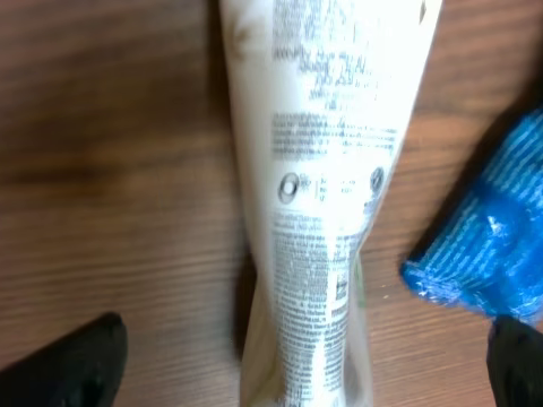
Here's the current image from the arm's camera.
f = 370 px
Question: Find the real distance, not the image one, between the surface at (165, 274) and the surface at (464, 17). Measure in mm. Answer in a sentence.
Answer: distance from the surface at (165, 274) to the surface at (464, 17) is roughly 143 millimeters

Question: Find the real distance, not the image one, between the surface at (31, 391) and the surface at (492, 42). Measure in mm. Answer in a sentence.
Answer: distance from the surface at (31, 391) to the surface at (492, 42) is roughly 165 millimeters

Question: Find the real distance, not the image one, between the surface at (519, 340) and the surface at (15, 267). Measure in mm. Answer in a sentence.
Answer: distance from the surface at (519, 340) to the surface at (15, 267) is roughly 155 millimeters

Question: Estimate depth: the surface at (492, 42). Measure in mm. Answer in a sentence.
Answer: From the lens, the surface at (492, 42) is about 127 millimeters away.

